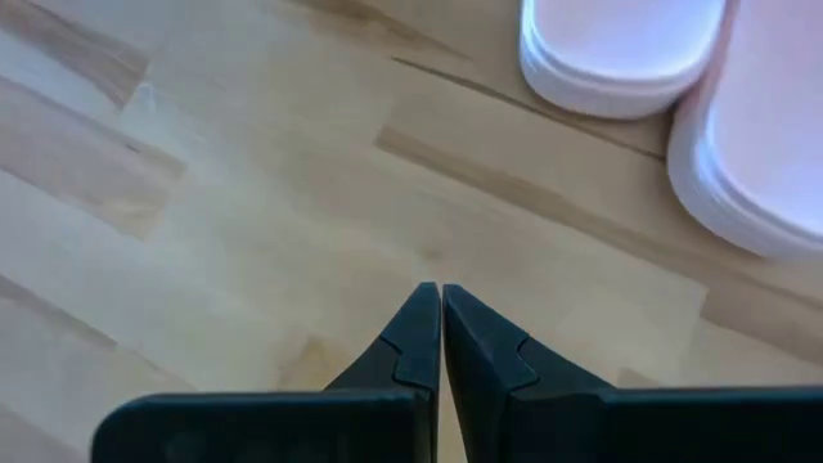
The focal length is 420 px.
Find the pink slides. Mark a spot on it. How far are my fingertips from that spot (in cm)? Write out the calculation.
Where the fingertips would meet: at (452, 304), depth ≈ 10.9 cm
Pink slides: at (643, 52), depth ≈ 16.2 cm
Forward = object depth − fingertip depth = 16.2 − 10.9 = 5.3 cm
Right of the fingertips ≈ 8.0 cm
Down from the fingertips ≈ -8.9 cm
Straight-line distance = √(forward² + right² + down²) = √(5.3² + 8.0² + (-8.9)²) = 13.1 cm
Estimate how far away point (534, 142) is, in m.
0.188
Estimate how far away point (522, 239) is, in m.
0.181
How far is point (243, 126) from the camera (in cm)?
20.6
